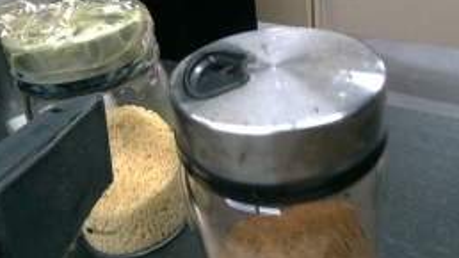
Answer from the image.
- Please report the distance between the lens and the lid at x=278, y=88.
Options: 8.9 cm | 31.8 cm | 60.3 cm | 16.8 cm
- 8.9 cm
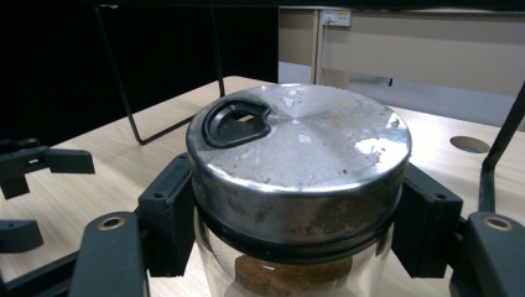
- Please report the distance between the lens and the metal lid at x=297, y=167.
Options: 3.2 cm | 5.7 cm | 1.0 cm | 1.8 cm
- 5.7 cm
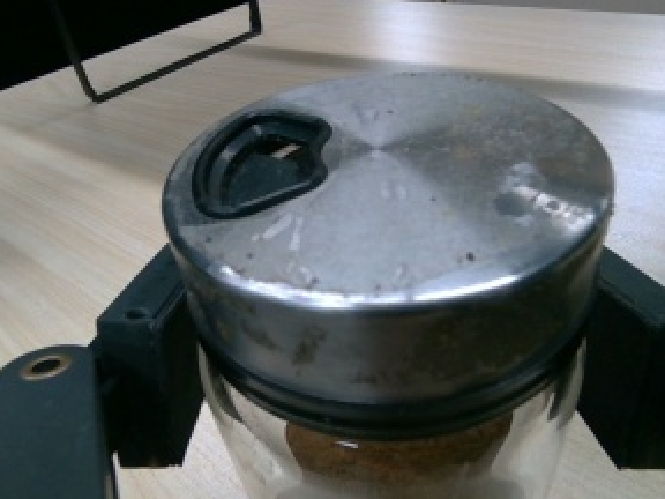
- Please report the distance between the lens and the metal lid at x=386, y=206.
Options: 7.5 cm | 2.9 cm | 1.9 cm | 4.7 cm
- 4.7 cm
